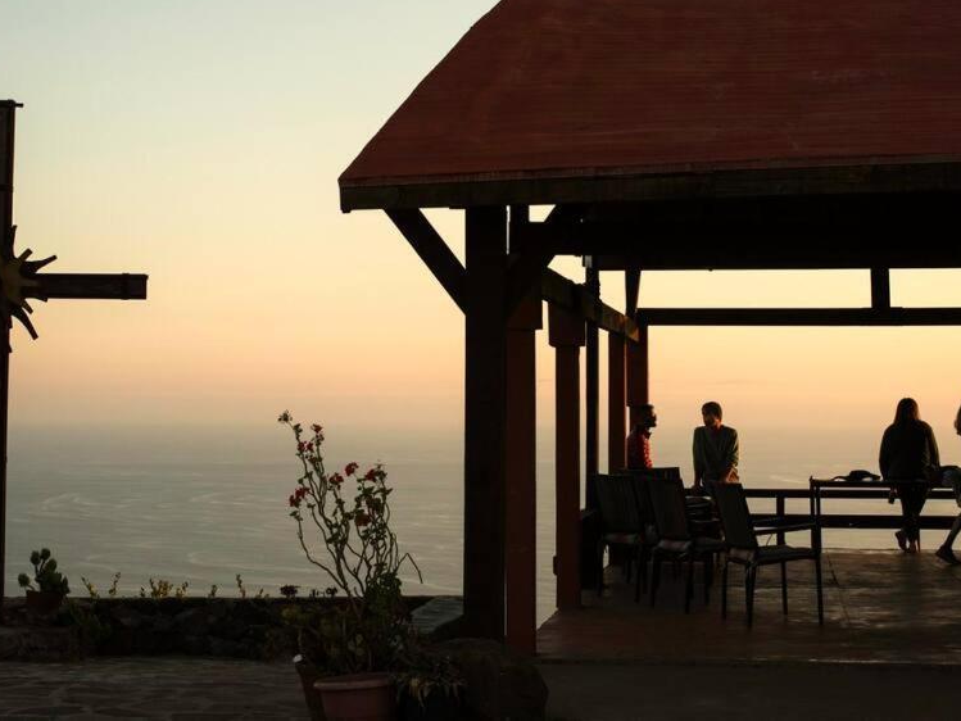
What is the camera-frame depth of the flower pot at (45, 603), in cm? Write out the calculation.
Opposite edges: (25, 603), (63, 603)
Actual span parallel to the image plane: about 23.8 cm
Span in the image = 63 - 25 = 38 px
Focal length: about 1710 px
Depth = focal length * actual span / span in the image = 1710 * 23.8 / 38 = 1071.0 cm
